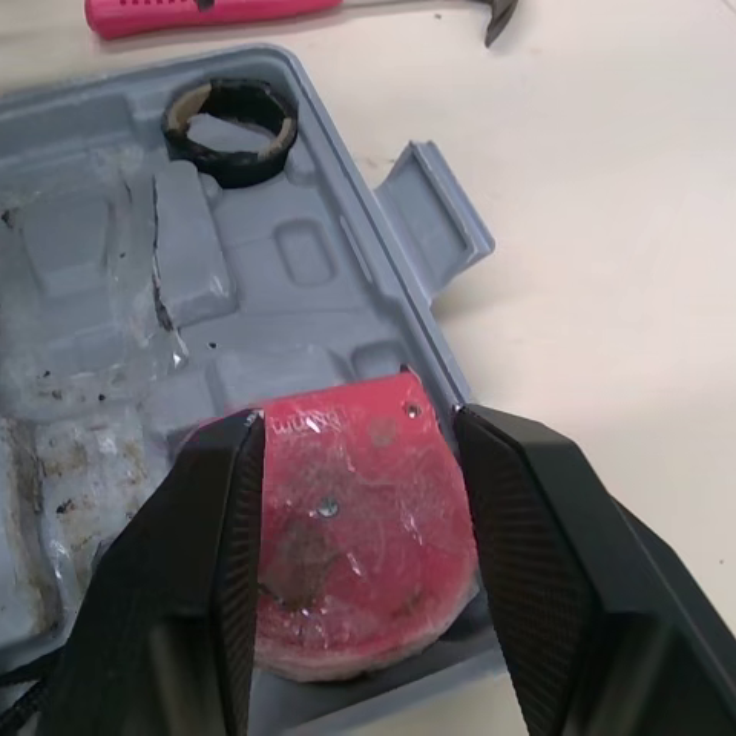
Prompt: Suppose the right side of the image were blacked out. Would the black tape roll be hidden?
Options: yes | no
Response: no

Prompt: Would swinging the camera left bring the tool case near 6,390 closer to the middle of the image?
Options: no | yes
Response: yes

Prompt: Does the left side of the frame lie nearer to the black tape roll than the right side does?
Options: no | yes
Response: yes

